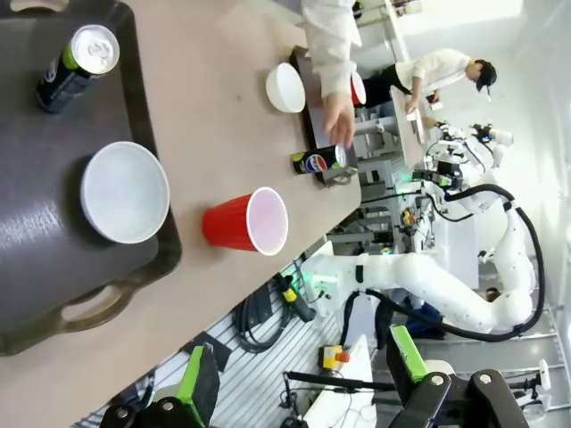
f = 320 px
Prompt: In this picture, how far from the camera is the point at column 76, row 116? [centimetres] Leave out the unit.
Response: 32

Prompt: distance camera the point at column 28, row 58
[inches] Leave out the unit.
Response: 10

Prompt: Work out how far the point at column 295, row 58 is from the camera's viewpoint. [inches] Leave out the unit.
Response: 30

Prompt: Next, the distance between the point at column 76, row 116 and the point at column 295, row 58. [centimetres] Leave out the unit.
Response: 61

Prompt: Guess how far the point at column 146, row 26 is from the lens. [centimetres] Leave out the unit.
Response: 41

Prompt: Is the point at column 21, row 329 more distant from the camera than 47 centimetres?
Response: no

